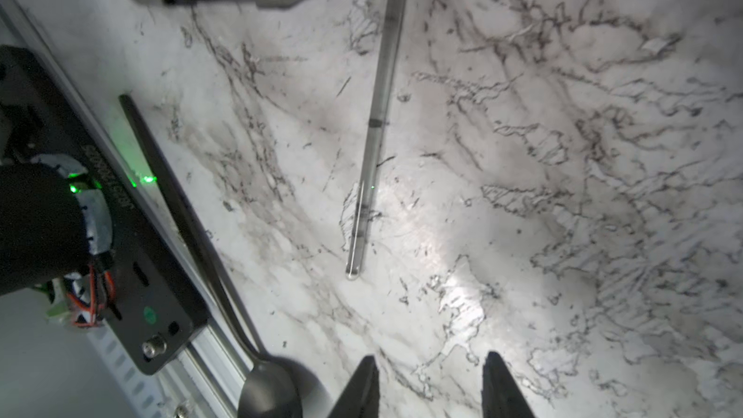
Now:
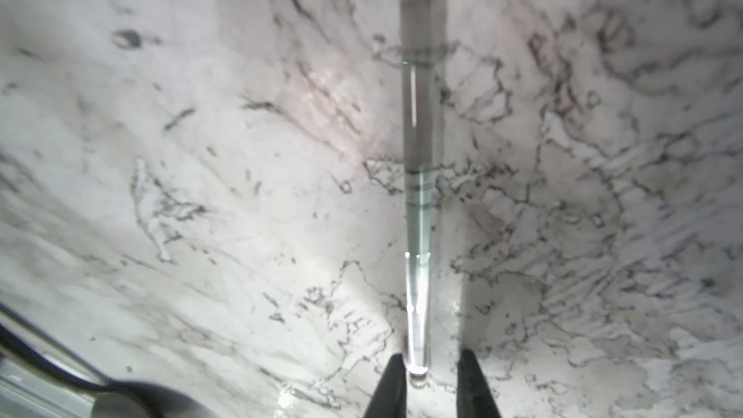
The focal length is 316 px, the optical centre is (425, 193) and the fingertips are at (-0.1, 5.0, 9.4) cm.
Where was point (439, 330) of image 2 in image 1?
[520, 319]
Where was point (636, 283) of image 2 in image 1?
[666, 281]
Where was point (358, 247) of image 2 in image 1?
[469, 244]
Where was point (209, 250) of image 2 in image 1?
[375, 243]
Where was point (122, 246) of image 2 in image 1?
[323, 238]
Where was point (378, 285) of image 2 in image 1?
[479, 276]
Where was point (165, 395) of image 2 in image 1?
[301, 373]
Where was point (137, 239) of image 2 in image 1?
[335, 233]
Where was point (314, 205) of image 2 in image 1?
[447, 213]
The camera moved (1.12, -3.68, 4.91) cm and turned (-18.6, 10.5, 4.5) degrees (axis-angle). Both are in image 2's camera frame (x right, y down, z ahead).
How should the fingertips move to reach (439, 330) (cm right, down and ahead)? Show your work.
Same point in image 1: (520, 319)
Lens distortion: small
Corrected for the turn = (520, 319) rotated by (18.6, -10.5, -4.5) degrees = (460, 203)
Disparity in y = 203 - 330 = -127 px
Pixels from centre = 203 - 193 = 10 px
Depth = (focal length * move down - pixels from centre * move ahead) / disparity = (316 * (-3.68) - 10 * 4.91) / (-127) = (-1162.88 - 49.1) / (-127) = -1211.98 / (-127) = 9.5 cm
Right of the camera ≈ 0.4 cm
Down from the camera ≈ 3.9 cm
Offset = (right, down, depth) - fingertips = (0.4, 3.9, 9.5) - (-0.1, 5.0, 9.4) = (0.5, -1.1, 0.1) cm
Would closing now pinch that exact spot? maybe
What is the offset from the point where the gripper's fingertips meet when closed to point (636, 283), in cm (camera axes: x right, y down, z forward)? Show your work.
Same point in image 1: (666, 281)
Lens distortion: small
Corrected for the turn = (666, 281) rotated by (18.6, -10.5, -4.5) degrees = (582, 158)
Disparity in y = 158 - 283 = -125 px
Pixels from centre = 158 - 193 = -35 px
Depth = (focal length * move down - pixels from centre * move ahead) / disparity = (316 * (-3.68) - (-35) * 4.91) / (-125) = (-1162.88 - (-171.85)) / (-125) = -991.03 / (-125) = 7.9 cm
Right of the camera ≈ 5.3 cm
Down from the camera ≈ 2.1 cm
Offset = (right, down, depth) - fingertips = (5.3, 2.1, 7.9) - (-0.1, 5.0, 9.4) = (5.4, -2.9, -1.5) cm
Would closing now pinch that exact spot? no
